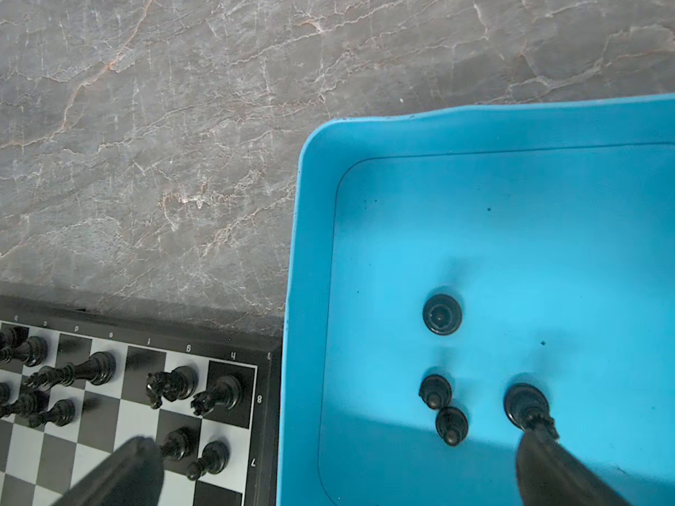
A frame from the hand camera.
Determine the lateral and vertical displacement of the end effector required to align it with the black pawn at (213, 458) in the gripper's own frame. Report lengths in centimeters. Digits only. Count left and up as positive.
+6.6, -10.3
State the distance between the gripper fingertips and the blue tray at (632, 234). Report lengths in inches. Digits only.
6.7
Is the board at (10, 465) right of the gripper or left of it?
left
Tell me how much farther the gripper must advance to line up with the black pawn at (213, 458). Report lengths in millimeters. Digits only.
71
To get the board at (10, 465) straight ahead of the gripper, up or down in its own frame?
down
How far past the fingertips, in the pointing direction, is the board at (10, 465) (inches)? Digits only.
4.3
